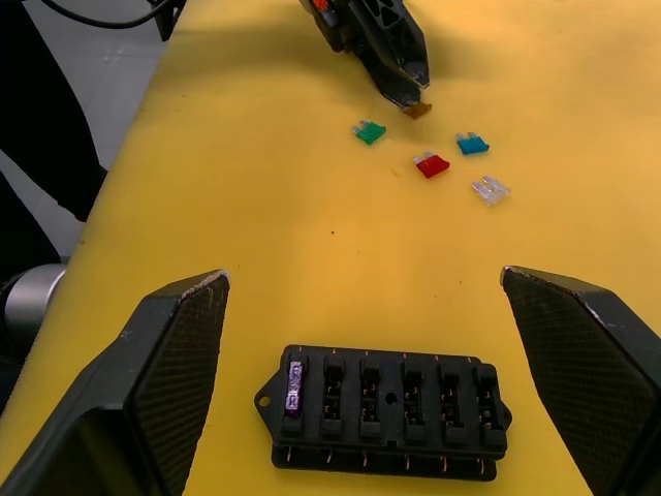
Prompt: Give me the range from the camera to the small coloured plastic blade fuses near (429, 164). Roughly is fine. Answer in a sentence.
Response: The small coloured plastic blade fuses near (429, 164) sits about 25 centimetres away.

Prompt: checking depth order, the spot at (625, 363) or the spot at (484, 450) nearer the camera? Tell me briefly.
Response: Closer: the spot at (625, 363)

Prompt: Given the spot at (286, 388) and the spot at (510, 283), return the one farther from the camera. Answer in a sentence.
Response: I think the spot at (286, 388).

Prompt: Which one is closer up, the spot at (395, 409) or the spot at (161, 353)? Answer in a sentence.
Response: The spot at (161, 353) is closer.

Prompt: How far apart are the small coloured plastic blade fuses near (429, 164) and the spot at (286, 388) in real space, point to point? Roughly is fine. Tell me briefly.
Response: Around 16 centimetres, point to point.

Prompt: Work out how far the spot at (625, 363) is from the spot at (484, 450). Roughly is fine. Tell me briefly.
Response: Somewhere around 10 centimetres.

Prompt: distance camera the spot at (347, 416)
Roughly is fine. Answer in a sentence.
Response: I'd say 15 centimetres.

